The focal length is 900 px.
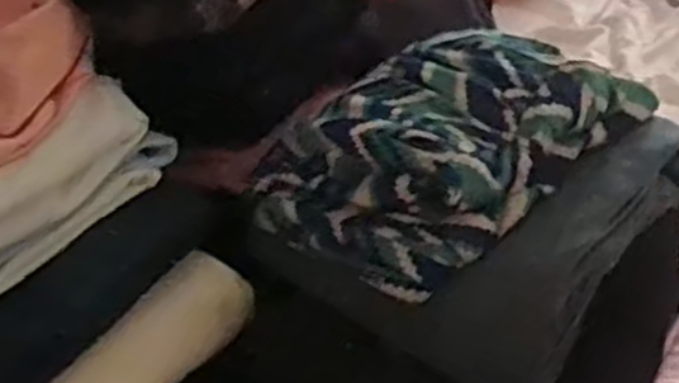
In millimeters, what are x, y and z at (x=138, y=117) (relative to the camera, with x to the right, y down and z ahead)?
(-139, -53, 637)

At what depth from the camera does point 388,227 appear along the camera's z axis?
597mm

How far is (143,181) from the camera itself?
652mm

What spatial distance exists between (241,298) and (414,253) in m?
0.151

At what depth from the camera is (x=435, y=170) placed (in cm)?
58.2

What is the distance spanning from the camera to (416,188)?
1.936 ft

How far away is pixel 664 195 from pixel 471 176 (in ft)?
0.568

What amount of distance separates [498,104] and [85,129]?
282 millimetres

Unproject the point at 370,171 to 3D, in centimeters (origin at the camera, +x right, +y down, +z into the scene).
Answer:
(2.2, -1.4, 61.8)

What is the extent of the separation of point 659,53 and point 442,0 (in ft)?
1.194

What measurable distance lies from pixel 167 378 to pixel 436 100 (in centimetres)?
26.9

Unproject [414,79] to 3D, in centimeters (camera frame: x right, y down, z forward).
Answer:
(5.8, -8.6, 68.0)

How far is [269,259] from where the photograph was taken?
26.00 inches

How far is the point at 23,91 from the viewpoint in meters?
0.596

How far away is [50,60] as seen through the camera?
612mm

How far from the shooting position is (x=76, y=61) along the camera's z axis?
61.6 centimetres

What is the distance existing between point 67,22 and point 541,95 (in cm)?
32.9

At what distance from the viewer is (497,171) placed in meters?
0.586
